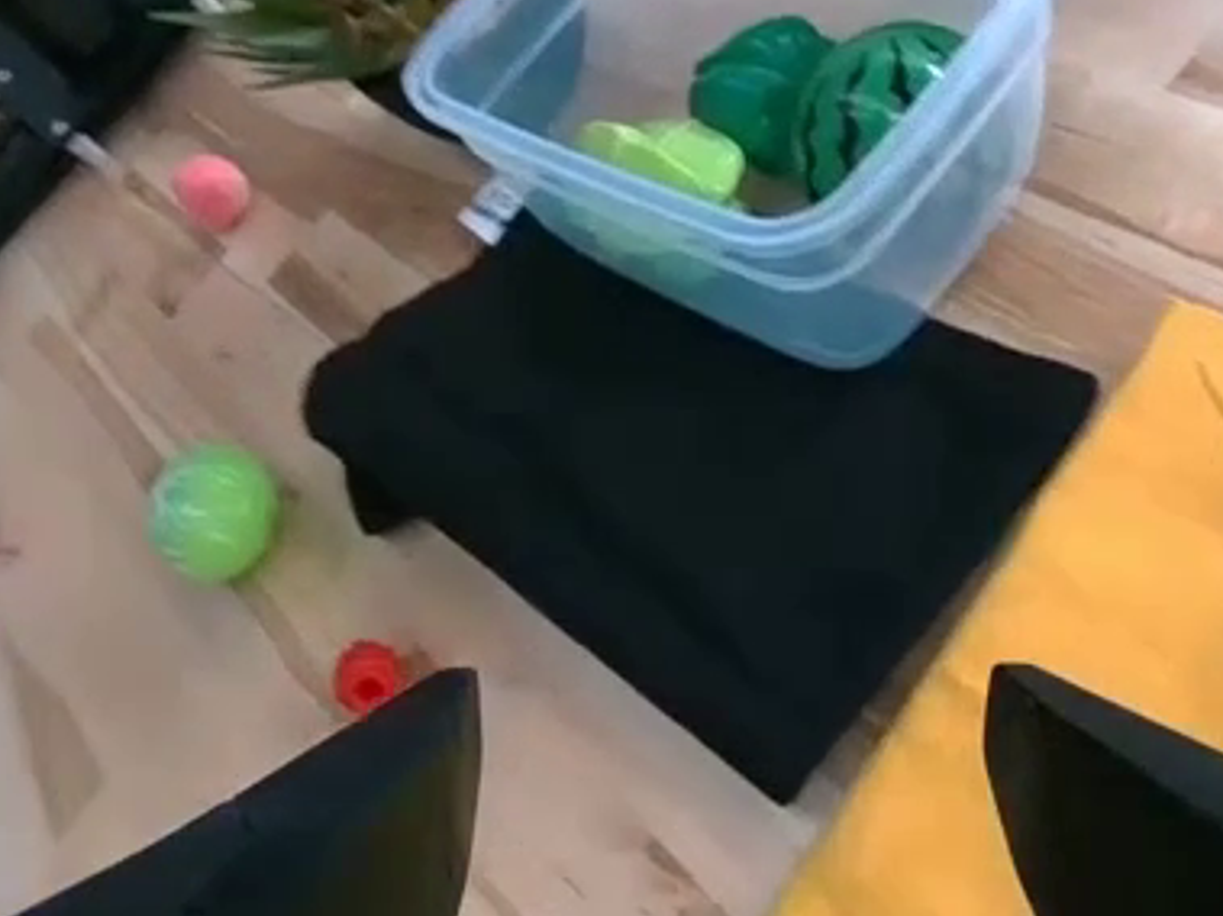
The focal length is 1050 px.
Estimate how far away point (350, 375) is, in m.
0.378
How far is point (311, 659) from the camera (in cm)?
37.6
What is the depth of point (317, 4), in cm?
36.7
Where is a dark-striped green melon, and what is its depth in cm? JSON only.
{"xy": [872, 75], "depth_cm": 28.2}
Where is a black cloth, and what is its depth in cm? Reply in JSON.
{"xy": [737, 507], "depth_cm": 30.9}
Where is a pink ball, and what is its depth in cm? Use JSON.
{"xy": [214, 191], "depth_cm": 49.2}
